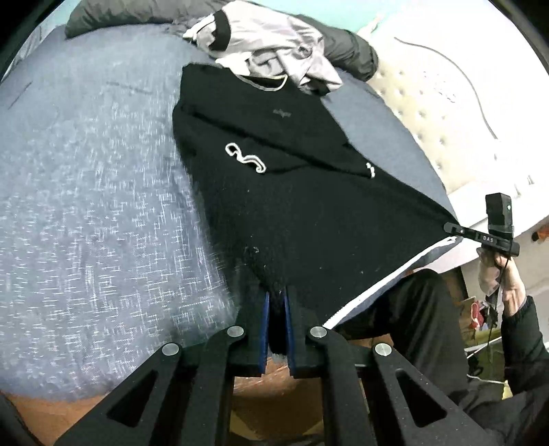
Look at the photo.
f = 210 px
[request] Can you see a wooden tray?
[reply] no
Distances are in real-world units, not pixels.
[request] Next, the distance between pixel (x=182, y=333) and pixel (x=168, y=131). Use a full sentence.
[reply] Taking depth into account, pixel (x=182, y=333) and pixel (x=168, y=131) are 29.8cm apart.
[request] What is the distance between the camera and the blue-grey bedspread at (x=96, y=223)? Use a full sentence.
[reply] The distance from the camera to the blue-grey bedspread at (x=96, y=223) is 18.3cm.
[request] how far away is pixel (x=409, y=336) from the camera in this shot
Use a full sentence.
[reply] In this image, the depth of pixel (x=409, y=336) is roughly 32.2cm.
